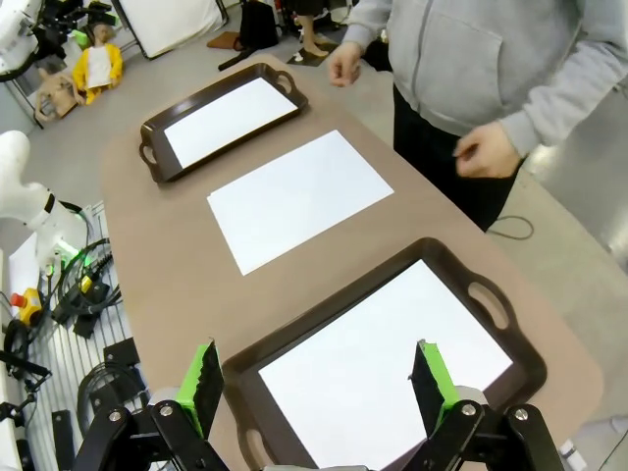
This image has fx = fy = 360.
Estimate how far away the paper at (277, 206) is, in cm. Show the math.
True span ~ 30.0 cm
Edge pixels: (225, 236), (363, 159)
Span in pixels = sqrt((363 - 225)**2 + (236 - 159)**2) = 158 px
Depth = focal length * true span / span in pixels = 360 * 30.0 / 158 = 68.4 cm
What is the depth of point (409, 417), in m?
0.421
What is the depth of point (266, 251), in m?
0.600
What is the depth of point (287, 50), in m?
2.662
